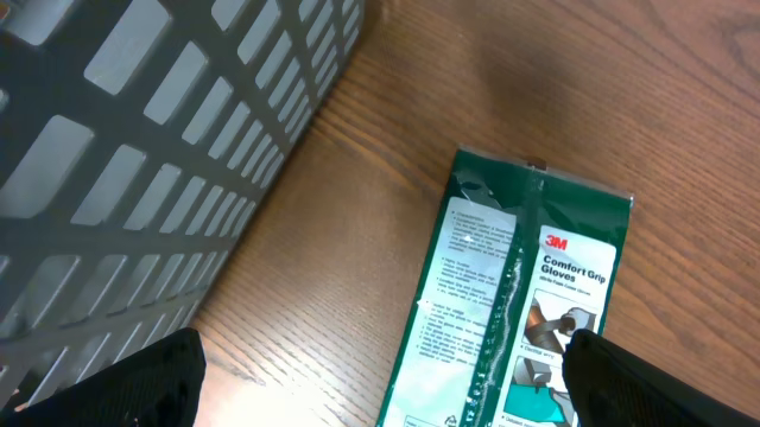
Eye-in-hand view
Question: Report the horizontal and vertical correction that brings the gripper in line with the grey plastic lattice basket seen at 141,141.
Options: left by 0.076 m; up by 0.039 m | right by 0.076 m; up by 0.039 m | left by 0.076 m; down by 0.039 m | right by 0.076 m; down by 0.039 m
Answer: left by 0.076 m; up by 0.039 m

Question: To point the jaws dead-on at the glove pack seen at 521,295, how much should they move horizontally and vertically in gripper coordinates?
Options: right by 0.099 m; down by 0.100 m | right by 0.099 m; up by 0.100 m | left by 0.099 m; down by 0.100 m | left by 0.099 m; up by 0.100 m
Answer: right by 0.099 m; down by 0.100 m

